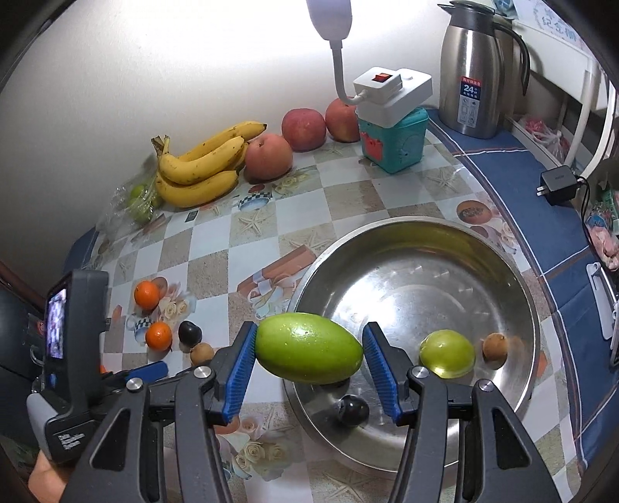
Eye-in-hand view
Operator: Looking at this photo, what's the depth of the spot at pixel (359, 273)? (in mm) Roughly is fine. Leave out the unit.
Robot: 230
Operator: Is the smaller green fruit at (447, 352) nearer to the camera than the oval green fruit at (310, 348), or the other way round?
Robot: oval green fruit
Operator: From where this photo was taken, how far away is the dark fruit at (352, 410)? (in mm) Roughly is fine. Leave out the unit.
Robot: 157
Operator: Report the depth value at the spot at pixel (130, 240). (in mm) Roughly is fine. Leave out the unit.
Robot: 374
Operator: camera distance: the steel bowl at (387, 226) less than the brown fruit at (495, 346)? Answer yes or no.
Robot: no
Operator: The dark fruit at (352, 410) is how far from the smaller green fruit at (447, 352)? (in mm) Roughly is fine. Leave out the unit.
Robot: 85
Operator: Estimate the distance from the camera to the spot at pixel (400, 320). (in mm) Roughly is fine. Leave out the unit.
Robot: 204
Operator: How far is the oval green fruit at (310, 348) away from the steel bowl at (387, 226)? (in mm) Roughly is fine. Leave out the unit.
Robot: 159
